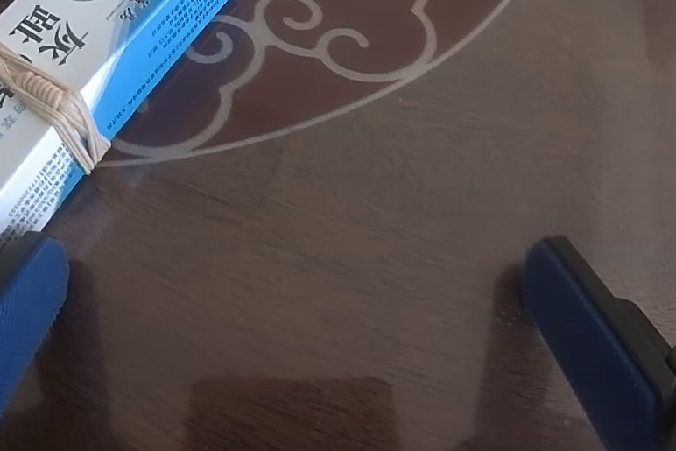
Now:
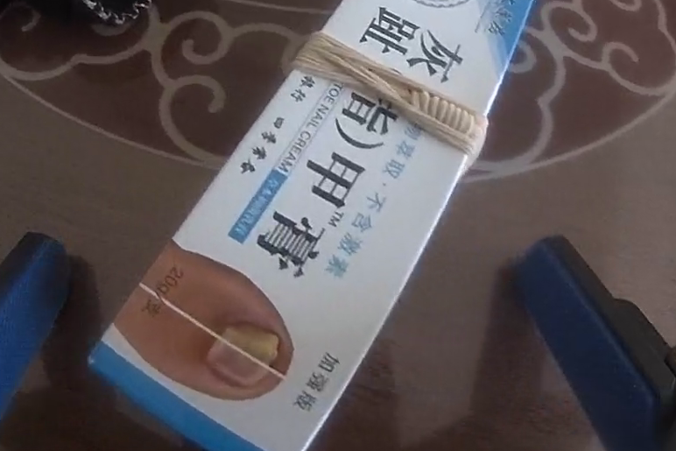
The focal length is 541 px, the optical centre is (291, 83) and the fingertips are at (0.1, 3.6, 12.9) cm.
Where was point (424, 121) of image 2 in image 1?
[24, 97]
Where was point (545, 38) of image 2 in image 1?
[251, 28]
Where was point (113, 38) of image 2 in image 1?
out of view
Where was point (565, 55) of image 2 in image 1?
[269, 44]
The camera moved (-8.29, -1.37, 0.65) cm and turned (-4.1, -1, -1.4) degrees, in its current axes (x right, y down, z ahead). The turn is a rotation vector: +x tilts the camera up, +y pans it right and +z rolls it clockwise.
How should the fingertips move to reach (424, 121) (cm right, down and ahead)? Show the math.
In image 1: (24, 97)
Lens distortion: significant, but it mostly cancels in the depth
Corrected for the turn = (24, 97) rotated by (4.1, 1, 1.4) degrees = (36, 52)
Parallax in x = 36 - 424 = -388 px
Pixels from centre = 36 - 291 = -255 px
Depth = (focal length × move right - pixels from centre × move ahead) / parallax = (541 × (-8.29) - (-255) × 0.65) / (-388) = (-4484.89 - (-165.75)) / (-388) = -4319.14 / (-388) = 11.1 cm
Right of the camera = (x - centre x) × depth / focal length = (424 - 291) × 11.1 / 541 = 2.7 cm
Down from the camera = (y - centre y) × depth / focal length = (121 - 83) × 11.1 / 541 = 0.8 cm
Offset = (right, down, depth) - fingertips = (2.7, 0.8, 11.1) - (0.1, 3.6, 12.9) = (2.6, -2.8, -1.8) cm
Between the fingers? no
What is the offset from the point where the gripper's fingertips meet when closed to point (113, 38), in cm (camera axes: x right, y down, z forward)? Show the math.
In image 1: out of view, so can't triangulate
Estimated depth ≈ 14.6 cm
Right of the camera ≈ -5.0 cm
Down from the camera ≈ -1.3 cm
Offset = (right, down, depth) - fingertips = (-5.0, -1.3, 14.6) - (0.1, 3.6, 12.9) = (-5.1, -4.9, 1.7) cm
Between the fingers? no
